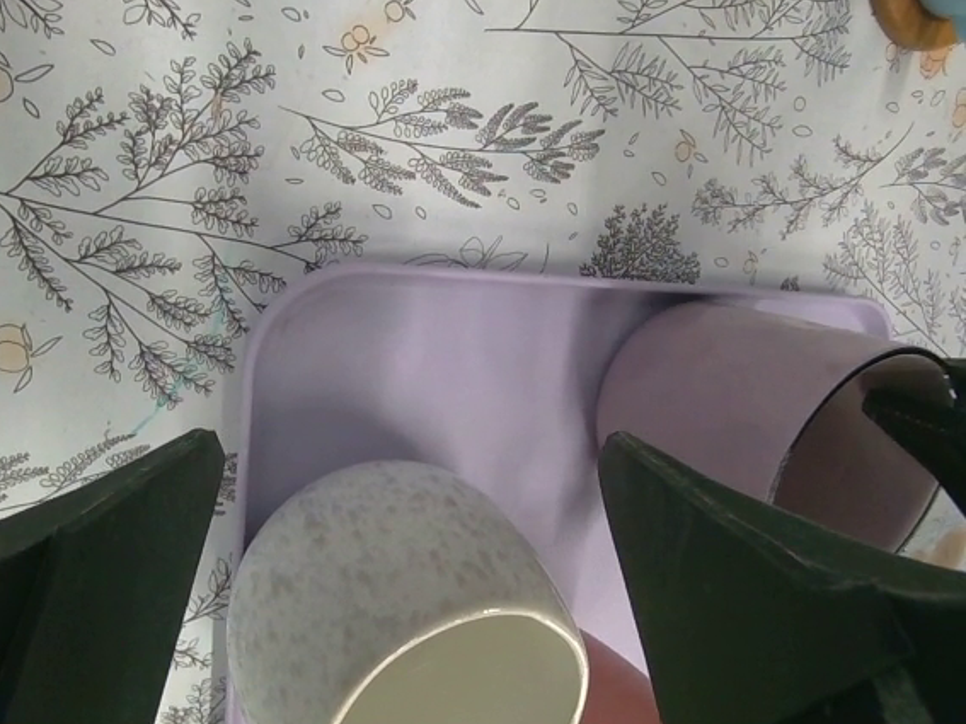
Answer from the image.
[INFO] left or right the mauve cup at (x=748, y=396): right
